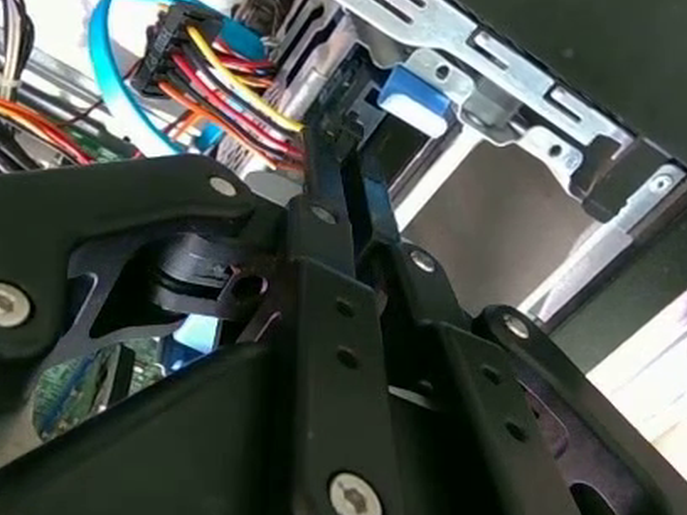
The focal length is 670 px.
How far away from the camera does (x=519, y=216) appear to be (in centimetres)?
22.5

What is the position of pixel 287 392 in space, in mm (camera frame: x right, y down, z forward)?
(-7, 16, 78)

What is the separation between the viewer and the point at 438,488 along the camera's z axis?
0.082m

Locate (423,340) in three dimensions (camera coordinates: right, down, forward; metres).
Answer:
(0.012, 0.013, 0.105)

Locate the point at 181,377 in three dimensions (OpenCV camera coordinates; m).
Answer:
(-0.019, 0.014, 0.079)

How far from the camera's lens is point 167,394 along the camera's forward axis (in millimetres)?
75

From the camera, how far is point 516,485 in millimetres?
77

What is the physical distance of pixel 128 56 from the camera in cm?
29.9

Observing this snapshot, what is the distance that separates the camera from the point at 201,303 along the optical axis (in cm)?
11.4

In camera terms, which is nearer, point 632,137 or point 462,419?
point 462,419

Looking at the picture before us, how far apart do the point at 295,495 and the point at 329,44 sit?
0.135 metres

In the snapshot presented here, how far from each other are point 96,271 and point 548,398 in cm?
7.1

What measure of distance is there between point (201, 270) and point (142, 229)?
0.066ft

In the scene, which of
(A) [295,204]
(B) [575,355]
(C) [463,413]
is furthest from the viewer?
(B) [575,355]

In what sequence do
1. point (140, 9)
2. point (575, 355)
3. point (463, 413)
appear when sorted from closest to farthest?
point (463, 413)
point (575, 355)
point (140, 9)

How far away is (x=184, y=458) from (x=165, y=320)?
5.0 cm

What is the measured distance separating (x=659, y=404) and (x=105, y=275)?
44.9 cm

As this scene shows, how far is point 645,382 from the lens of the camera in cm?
44.9

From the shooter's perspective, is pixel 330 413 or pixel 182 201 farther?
pixel 182 201

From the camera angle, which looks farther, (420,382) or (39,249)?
(420,382)

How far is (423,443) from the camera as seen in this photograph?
0.088m

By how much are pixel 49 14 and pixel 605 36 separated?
247 millimetres

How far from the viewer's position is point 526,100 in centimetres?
14.9
